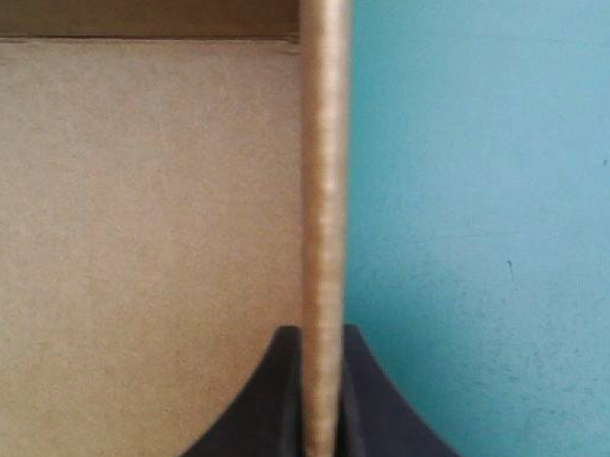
Out of point (380, 241) and point (407, 419), which is closer in? Use a full sentence.
Answer: Between point (380, 241) and point (407, 419), the one more in the foreground is point (407, 419).
What is the distance between the camera and point (475, 367)? Roughly is fine. Use a full sentence.
Answer: Along the camera's viewing axis, point (475, 367) is 351 millimeters out.
Is point (376, 428) set back farther from the camera than point (518, 82)? Write 1 for yes and 0 for no.
Answer: 0
Give me the range from the camera to point (582, 190). Roughly is fine. Use a full sentence.
Answer: From the lens, point (582, 190) is about 364 millimeters away.
